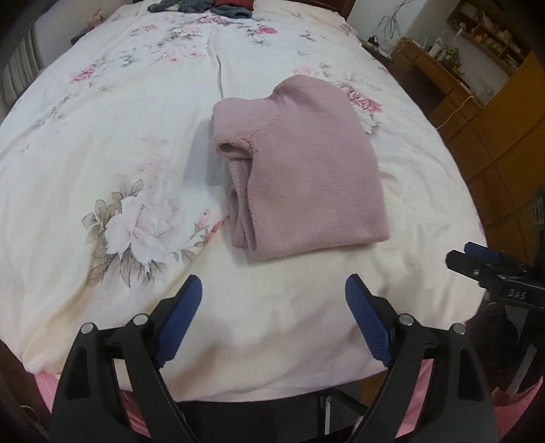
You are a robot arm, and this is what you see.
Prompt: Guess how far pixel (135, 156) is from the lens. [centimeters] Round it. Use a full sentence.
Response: Pixel (135, 156) appears at a camera distance of 26 cm.

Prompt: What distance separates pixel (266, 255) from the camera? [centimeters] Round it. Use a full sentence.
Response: In camera coordinates, pixel (266, 255) has a depth of 22 cm.

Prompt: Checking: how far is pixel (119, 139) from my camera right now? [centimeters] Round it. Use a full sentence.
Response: Seen from the camera, pixel (119, 139) lies at a depth of 27 cm.

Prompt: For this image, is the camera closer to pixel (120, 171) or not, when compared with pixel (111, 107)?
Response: yes

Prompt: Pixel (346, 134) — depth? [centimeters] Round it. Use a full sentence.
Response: Pixel (346, 134) sits 26 cm from the camera.

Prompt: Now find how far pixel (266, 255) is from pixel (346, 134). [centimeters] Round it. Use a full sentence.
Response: The Euclidean distance from pixel (346, 134) to pixel (266, 255) measures 19 cm.

